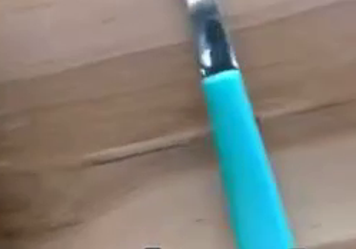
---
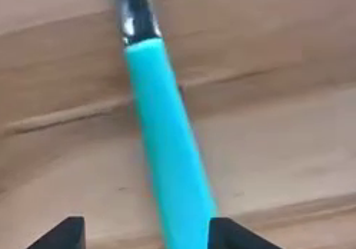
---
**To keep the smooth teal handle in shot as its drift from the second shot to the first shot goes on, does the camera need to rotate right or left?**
Right

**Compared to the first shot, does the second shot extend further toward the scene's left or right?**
Right

